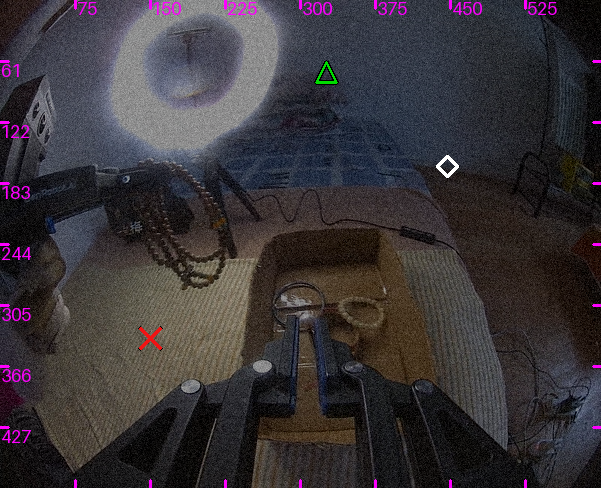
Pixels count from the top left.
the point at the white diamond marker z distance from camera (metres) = 1.404
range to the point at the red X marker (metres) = 0.289
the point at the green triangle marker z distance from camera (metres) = 1.118
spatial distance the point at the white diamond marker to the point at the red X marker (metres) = 1.940
